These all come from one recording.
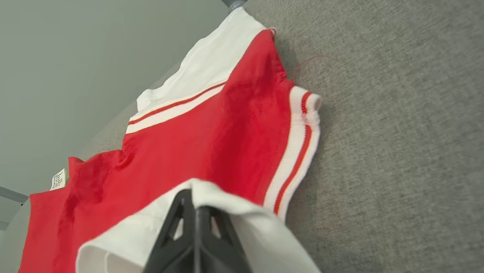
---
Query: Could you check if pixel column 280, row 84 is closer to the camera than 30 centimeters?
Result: yes
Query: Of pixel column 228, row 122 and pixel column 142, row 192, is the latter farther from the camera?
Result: yes
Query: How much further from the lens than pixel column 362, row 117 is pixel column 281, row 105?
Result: 2.9 centimeters
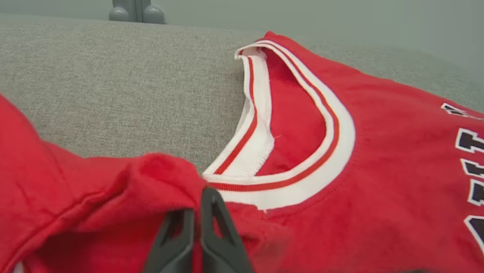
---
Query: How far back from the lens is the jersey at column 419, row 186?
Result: 18.0 centimeters
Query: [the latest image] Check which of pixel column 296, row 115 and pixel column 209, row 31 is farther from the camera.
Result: pixel column 209, row 31
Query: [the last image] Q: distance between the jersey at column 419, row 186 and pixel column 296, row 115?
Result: 7.6 centimeters
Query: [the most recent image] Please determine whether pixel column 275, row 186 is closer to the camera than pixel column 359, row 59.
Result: yes
